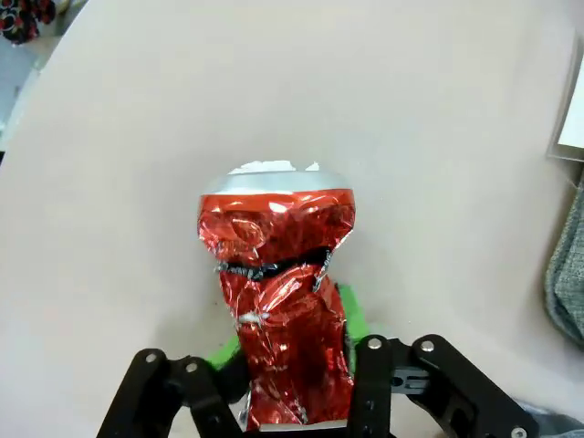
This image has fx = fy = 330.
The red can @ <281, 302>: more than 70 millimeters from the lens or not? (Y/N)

Y

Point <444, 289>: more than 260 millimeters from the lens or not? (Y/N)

N

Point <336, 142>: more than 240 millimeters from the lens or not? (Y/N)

N

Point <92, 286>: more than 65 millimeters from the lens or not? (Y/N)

Y

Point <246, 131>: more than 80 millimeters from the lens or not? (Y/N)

Y

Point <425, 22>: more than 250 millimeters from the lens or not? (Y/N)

N

